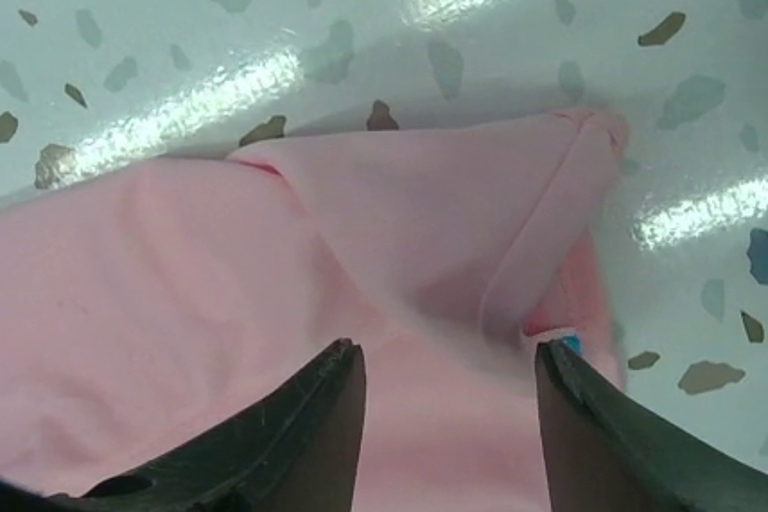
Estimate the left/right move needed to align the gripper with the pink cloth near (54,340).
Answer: 0.144 meters left
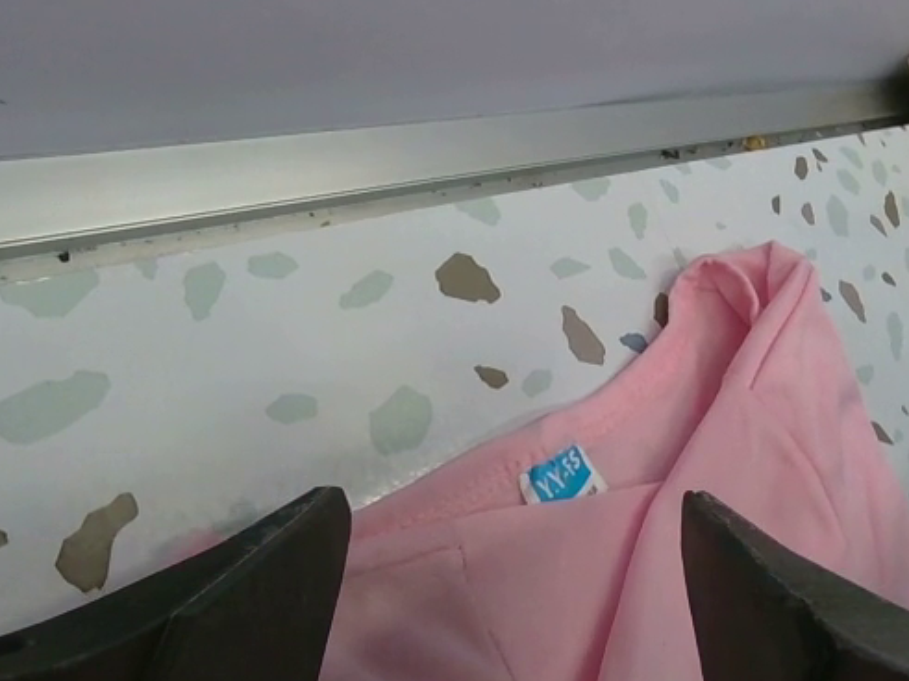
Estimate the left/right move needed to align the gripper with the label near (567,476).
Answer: 0.013 meters right
